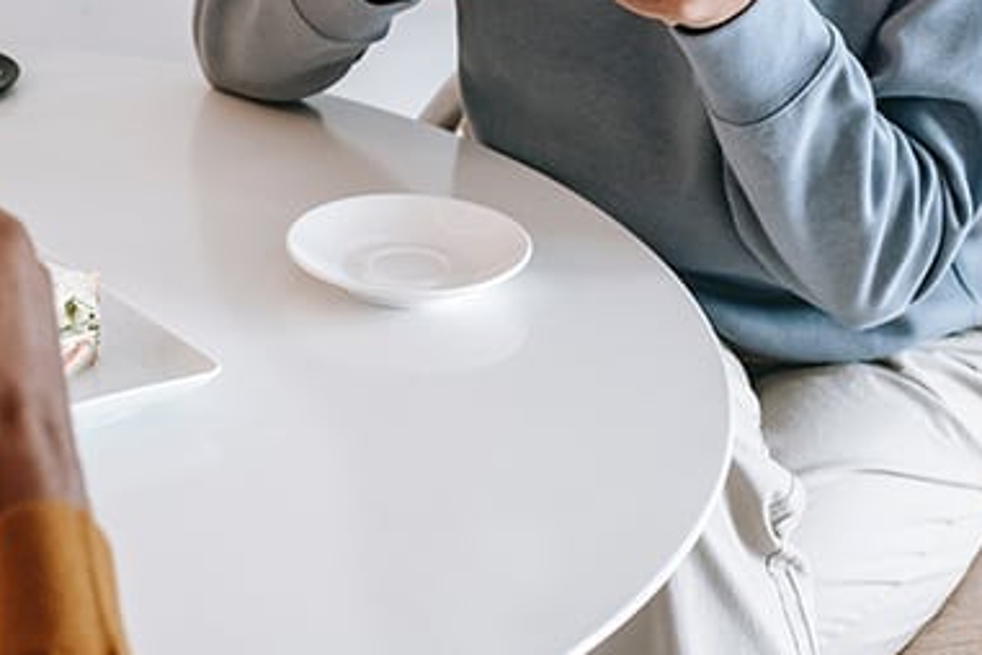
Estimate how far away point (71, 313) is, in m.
1.274
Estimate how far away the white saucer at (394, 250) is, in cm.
148.5
